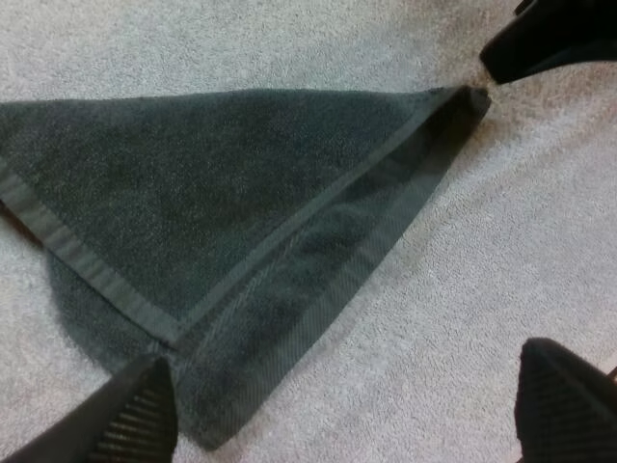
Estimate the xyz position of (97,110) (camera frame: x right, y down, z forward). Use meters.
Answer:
(-0.131, -0.077, 0.346)

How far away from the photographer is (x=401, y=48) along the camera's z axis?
1.337 ft

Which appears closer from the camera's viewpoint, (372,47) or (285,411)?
(285,411)

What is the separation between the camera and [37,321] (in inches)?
11.81

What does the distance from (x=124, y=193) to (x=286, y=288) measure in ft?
0.344

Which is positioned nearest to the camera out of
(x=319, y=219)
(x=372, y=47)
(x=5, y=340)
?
(x=5, y=340)

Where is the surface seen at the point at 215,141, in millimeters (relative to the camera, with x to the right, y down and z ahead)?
(-64, -61, 353)

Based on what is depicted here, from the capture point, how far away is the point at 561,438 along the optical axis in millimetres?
85

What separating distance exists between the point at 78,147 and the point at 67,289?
0.081m

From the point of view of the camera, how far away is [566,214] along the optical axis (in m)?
0.386

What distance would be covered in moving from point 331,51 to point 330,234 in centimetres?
13.3

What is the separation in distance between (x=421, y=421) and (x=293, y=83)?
0.221m

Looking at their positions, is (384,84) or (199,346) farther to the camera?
(384,84)

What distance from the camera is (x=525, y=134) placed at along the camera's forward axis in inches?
15.83

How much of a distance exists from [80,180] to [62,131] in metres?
0.032

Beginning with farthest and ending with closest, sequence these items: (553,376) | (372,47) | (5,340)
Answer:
(372,47) > (5,340) > (553,376)

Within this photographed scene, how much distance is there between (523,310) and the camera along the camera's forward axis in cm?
35.6

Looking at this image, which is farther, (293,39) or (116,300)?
(293,39)

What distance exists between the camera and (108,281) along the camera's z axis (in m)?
0.311

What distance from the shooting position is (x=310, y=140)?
1.199 ft

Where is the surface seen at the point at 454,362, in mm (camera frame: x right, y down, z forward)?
(76, 68, 336)

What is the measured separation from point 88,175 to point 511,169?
262 millimetres

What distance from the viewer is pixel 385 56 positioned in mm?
402
